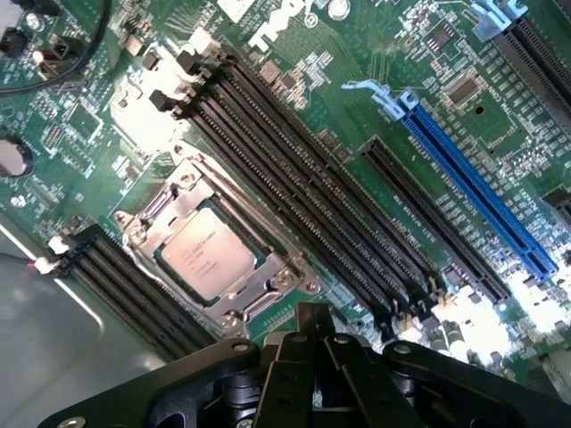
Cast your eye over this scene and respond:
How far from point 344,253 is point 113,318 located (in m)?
0.159

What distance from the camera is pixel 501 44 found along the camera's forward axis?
12.2 cm

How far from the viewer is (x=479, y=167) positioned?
144 mm

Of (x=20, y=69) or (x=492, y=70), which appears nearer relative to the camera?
(x=492, y=70)

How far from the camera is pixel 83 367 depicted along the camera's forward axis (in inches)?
7.77

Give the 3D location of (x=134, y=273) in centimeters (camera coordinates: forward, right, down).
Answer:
(20.3, -8.8, 3.2)

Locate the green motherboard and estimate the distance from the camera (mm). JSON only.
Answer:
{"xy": [80, 143], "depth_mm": 185}

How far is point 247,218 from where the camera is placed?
0.568ft

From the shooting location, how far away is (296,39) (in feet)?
0.468

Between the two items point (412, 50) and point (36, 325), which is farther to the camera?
point (36, 325)

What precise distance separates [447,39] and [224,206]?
116mm

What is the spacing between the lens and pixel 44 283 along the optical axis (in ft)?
0.689

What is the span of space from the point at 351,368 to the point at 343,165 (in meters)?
0.091

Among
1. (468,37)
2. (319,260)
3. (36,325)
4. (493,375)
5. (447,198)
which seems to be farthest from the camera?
(36,325)

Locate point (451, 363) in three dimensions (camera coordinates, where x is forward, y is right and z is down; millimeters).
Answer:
(95, 45, 40)

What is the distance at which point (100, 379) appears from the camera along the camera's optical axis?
200 mm

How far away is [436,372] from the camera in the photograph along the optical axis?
9.1 centimetres

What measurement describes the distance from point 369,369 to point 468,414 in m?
0.025
